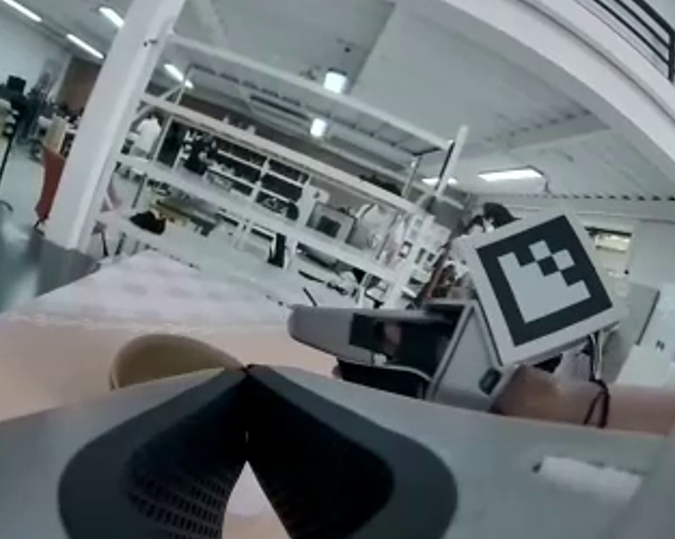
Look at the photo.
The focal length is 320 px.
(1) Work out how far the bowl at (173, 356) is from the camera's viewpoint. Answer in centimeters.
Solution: 25.9 cm or so.
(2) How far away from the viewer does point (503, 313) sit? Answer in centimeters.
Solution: Maybe 15.5 cm.
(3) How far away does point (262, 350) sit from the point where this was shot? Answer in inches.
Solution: Maybe 17.2 in.
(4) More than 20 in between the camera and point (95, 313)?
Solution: Nope
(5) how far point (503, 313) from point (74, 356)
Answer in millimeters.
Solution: About 324 mm, straight-line.
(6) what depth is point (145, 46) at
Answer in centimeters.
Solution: About 142.4 cm from the camera.
